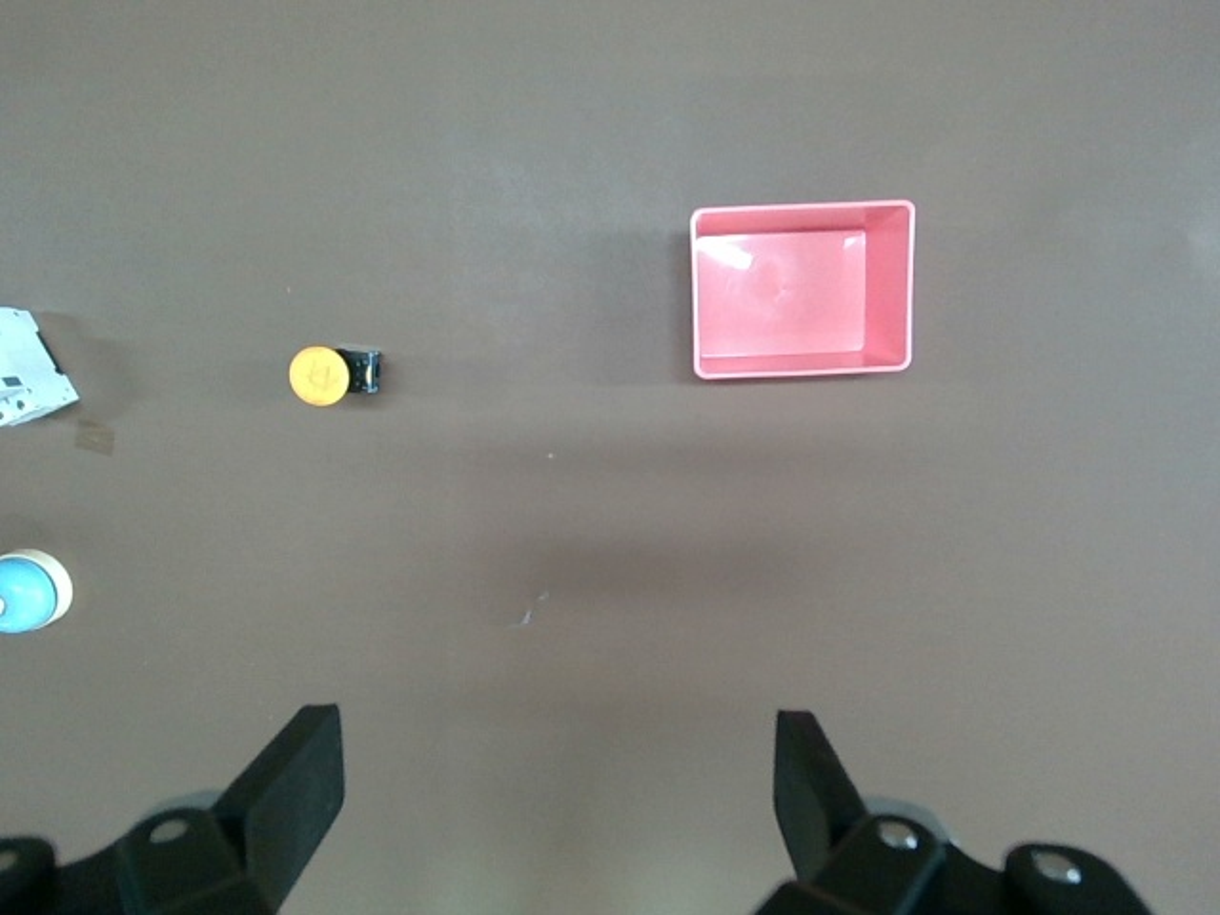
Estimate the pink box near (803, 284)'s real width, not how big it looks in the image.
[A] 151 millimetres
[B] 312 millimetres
A

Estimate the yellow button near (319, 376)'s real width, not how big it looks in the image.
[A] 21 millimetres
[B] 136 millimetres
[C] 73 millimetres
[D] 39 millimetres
D

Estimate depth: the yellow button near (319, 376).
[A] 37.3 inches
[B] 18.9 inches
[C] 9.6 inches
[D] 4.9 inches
B

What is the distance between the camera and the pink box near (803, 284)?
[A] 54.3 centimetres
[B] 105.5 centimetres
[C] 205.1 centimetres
A

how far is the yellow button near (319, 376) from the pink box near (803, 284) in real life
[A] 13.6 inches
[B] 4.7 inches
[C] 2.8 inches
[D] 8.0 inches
A

